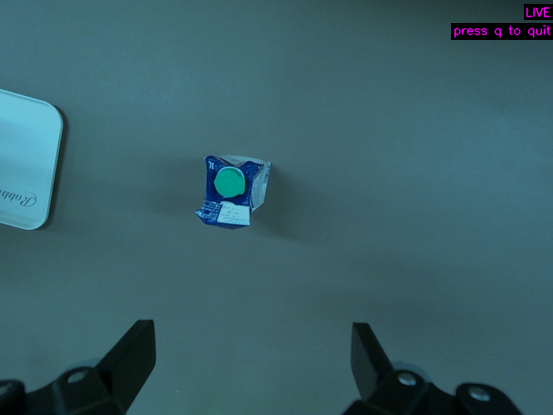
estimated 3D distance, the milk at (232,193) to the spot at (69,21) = 43.0 cm
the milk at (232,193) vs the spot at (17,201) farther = The spot at (17,201)
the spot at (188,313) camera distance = 60.4 cm
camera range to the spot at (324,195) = 56.4 cm
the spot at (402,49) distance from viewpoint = 52.3 cm
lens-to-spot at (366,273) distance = 58.3 cm
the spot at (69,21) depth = 52.9 cm
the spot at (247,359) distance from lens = 61.5 cm
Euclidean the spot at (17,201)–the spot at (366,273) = 61.8 cm
